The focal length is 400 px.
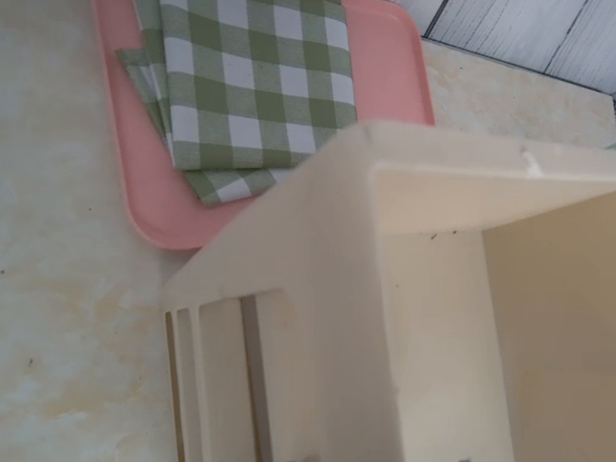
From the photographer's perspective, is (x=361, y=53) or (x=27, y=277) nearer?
(x=27, y=277)

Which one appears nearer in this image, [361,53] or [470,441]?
[470,441]

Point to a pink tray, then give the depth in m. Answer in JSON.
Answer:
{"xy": [126, 123], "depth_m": 0.314}

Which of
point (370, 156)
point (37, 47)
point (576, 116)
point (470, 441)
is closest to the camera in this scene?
point (370, 156)

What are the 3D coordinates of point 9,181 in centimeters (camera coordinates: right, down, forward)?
(-18.7, -2.9, 28.9)

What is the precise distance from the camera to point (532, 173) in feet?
0.276

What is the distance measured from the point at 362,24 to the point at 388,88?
6.4cm

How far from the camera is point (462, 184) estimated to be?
85 mm

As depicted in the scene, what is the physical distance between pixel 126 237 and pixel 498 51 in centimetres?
48.0

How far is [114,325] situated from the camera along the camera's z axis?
297mm

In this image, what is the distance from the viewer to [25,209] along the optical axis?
0.290 m

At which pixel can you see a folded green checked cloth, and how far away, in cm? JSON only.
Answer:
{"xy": [258, 66], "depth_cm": 34.8}

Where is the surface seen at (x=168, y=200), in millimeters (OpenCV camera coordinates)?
(-99, -19, 315)

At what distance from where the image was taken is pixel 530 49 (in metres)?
0.505

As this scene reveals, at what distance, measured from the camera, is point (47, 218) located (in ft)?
0.961

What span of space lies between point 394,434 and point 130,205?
284 mm

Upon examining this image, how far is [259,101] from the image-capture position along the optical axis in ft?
1.124

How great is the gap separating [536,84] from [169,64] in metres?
0.504

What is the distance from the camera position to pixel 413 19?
1.433 ft
